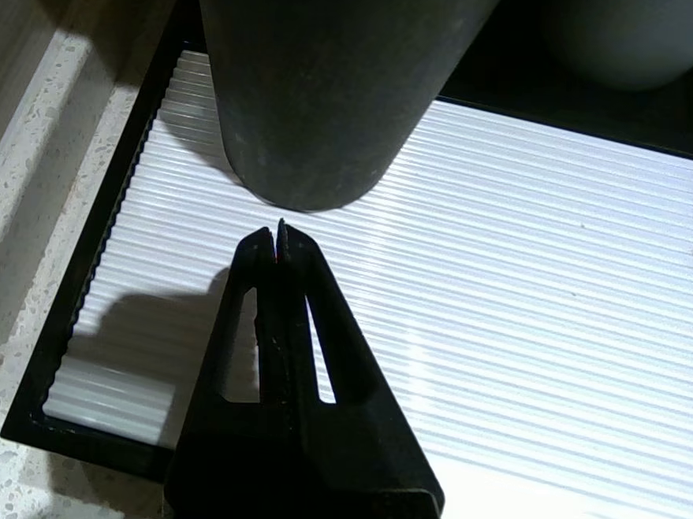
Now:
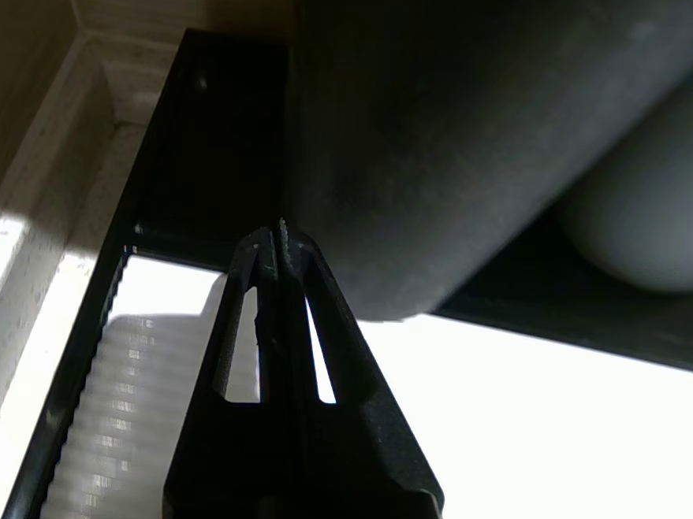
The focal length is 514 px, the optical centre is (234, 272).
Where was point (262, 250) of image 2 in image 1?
on the gripper
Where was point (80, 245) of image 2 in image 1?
[128, 82]
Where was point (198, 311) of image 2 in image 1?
hidden
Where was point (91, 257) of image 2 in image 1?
[134, 94]
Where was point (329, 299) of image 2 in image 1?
on the gripper
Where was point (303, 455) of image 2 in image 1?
on the gripper
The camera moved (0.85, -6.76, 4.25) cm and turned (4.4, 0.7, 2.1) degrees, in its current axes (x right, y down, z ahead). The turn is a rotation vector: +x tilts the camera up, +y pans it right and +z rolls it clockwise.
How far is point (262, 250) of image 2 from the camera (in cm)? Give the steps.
Same point in image 1: it moves with the camera, so can't triangulate
Depth by eye ≈ 12.7 cm
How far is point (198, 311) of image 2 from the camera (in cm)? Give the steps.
Same point in image 1: hidden, so can't triangulate
Depth by eye ≈ 16.4 cm
